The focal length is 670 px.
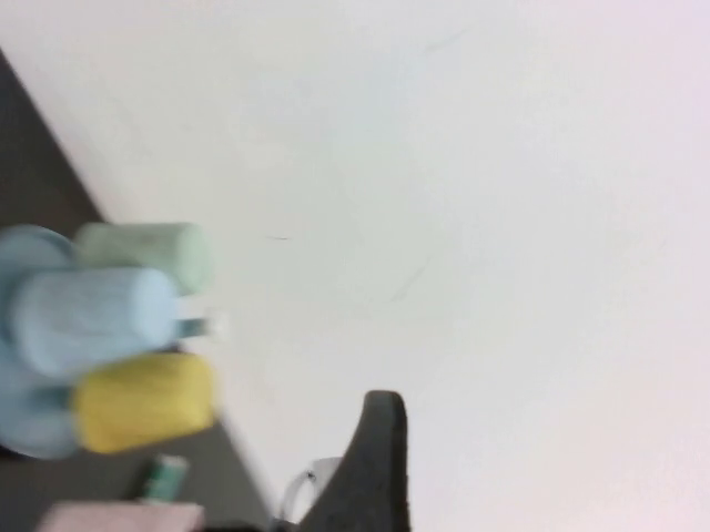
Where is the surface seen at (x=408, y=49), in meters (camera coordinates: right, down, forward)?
(0.042, -0.186, 0.564)

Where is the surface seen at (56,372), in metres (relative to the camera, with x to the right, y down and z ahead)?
(-0.212, 0.071, 0.478)

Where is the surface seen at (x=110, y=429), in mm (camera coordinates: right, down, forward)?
(-172, 110, 474)

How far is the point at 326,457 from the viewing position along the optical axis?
0.90 m

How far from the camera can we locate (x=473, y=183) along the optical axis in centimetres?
63.1

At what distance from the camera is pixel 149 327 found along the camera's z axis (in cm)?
45.8

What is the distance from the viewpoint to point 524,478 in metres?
0.88

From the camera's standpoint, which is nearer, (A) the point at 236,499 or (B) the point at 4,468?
(B) the point at 4,468

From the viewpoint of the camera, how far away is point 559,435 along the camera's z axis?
2.715 ft

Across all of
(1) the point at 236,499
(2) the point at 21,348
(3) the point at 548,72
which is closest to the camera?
(2) the point at 21,348

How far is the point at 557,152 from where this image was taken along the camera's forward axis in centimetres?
60.6

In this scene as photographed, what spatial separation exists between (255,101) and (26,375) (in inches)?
11.64

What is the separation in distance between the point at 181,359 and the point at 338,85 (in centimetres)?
27.1

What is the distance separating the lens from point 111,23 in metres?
0.58

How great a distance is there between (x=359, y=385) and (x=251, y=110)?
1.175ft

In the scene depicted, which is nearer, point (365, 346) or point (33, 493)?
point (33, 493)

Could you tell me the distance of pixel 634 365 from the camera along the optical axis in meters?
0.75

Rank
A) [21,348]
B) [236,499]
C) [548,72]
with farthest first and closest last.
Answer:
[236,499] > [548,72] > [21,348]

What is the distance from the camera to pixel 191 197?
0.68 meters

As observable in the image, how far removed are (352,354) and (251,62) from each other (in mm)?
347

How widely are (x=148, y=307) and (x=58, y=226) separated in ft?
0.82

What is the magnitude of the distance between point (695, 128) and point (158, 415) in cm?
49.3

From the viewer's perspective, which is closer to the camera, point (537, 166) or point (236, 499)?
point (537, 166)
